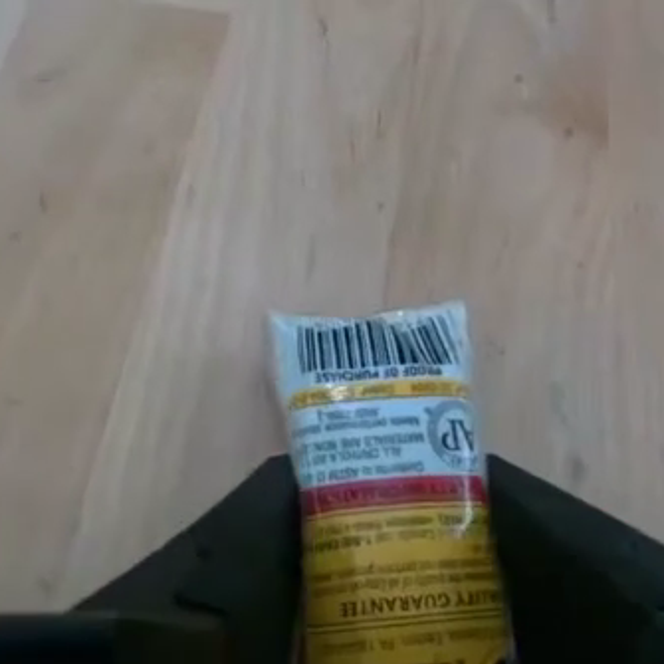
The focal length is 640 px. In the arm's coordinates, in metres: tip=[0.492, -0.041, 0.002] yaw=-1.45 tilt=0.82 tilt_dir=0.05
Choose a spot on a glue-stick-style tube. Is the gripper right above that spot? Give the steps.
Glue-stick-style tube: pixel (387, 476)
Where the gripper would land: (387, 474)
Offset right in the image: about -0.004 m
Offset up in the image: about -0.006 m
Image right, in the arm's axes = (cos(yaw), sin(yaw)) = (cos(-1.45), sin(-1.45)) = (0.121, -0.993)
Image up, in the arm's axes = (-sin(yaw), cos(yaw)) = (0.993, 0.121)
Move = offset right * image right + offset up * image up = -0.004 * (0.121, -0.993) + (-0.006) * (0.993, 0.121) = (-0.006, 0.003) m
Goal = tip + move = (0.492, -0.041) + (-0.006, 0.003) = (0.486, -0.038) m
Length of the move = sqrt((-0.006)^2 + 0.003^2) = 0.007 m
Lined up (within 0.02 m)? 0.007 < 0.02, so yes
